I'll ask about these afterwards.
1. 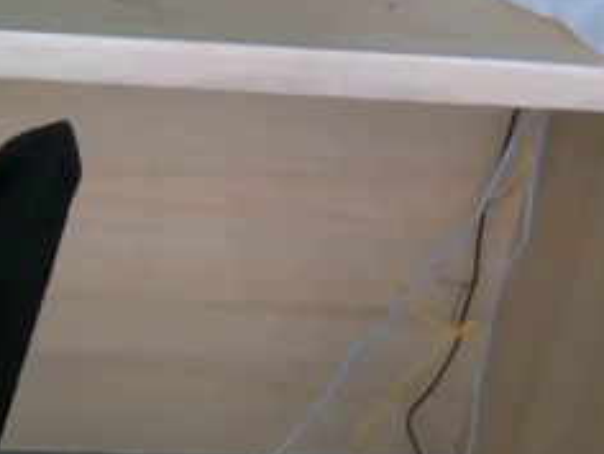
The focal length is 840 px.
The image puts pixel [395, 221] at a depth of 926 mm.
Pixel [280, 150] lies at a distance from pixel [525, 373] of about 358 mm.
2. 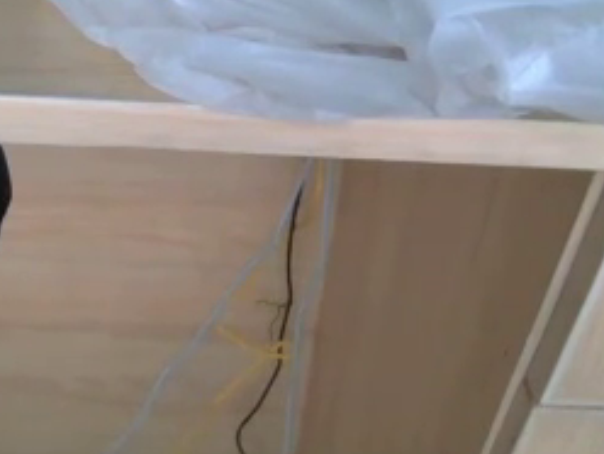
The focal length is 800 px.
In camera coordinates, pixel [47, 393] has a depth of 1039 mm.
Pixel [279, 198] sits 867 mm from the camera.
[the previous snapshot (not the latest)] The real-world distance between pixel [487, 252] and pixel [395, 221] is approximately 116 mm.
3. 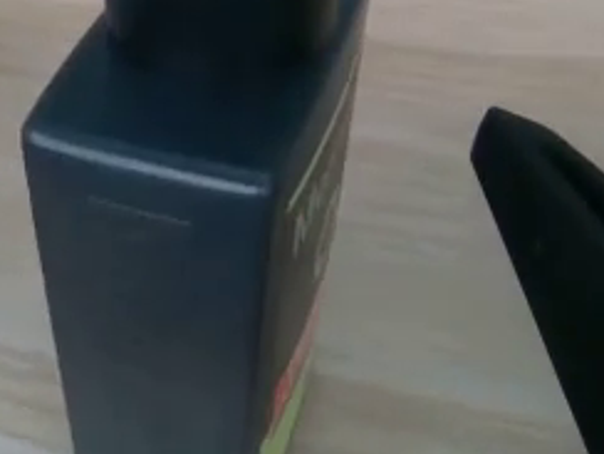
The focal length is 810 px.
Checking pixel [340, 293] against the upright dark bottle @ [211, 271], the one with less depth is the upright dark bottle @ [211, 271].
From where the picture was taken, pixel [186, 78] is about 103 mm away.
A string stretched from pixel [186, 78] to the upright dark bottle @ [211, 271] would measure 25 mm.
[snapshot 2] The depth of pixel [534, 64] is 194 mm.
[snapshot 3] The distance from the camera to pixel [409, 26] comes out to 312 mm.
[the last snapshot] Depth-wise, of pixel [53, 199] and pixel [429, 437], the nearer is pixel [53, 199].
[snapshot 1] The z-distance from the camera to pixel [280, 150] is 870 mm.
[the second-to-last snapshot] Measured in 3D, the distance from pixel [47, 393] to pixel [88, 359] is 93 mm.
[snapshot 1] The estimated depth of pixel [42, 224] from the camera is 116 mm.
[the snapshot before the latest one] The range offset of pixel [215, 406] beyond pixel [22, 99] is 805 mm.
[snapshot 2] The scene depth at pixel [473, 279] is 453 mm.
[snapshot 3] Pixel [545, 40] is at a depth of 311 mm.
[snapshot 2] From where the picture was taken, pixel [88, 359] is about 1002 mm away.
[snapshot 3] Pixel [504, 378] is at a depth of 214 mm.
